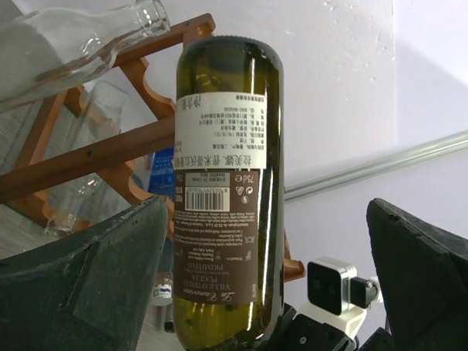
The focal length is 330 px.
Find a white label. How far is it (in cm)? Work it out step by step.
Pixel: (220, 123)
Endpoints: (175, 130), (265, 130)
Size in the image = 265 - 175 = 90 px
Physical size ≈ 5.6 cm
Distance from the camera = focal length * physical size / size in the image = 330 * 5.6 / 90 = 20.5 cm
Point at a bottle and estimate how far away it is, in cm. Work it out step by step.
Pixel: (227, 289)
Endpoints: (175, 193), (282, 193)
Size in the image = 282 - 175 = 107 px
Physical size ≈ 6.7 cm
Distance from the camera = focal length * physical size / size in the image = 330 * 6.7 / 107 = 20.7 cm
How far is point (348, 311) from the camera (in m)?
0.287
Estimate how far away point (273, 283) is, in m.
0.209
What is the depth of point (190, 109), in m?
0.202
